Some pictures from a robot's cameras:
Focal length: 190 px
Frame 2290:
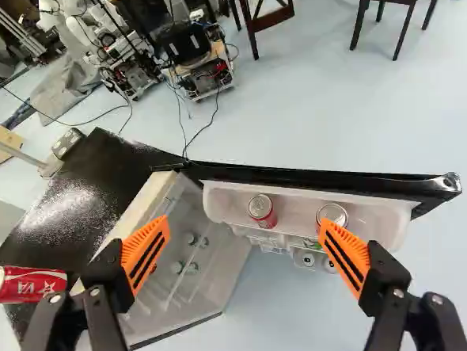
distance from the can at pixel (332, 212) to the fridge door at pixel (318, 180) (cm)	7.2
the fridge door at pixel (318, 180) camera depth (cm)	31.0
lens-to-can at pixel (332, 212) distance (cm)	33.4
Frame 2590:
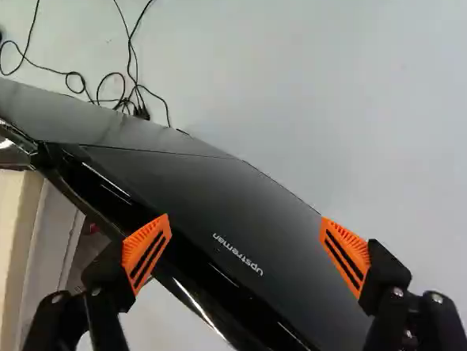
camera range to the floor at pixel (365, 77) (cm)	77.6
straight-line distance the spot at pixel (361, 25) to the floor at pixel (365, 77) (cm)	22.3
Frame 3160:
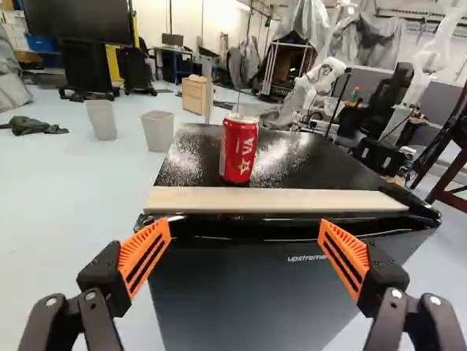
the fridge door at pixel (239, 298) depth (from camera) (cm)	31.7
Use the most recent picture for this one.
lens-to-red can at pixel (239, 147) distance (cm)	30.3
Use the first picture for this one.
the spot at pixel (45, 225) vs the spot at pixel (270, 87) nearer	spot at pixel (45, 225)
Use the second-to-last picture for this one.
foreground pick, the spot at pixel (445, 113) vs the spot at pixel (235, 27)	spot at pixel (445, 113)
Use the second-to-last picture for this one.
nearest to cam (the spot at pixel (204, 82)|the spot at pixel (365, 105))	spot at pixel (365, 105)
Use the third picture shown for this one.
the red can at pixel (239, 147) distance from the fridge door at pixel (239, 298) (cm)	25.3
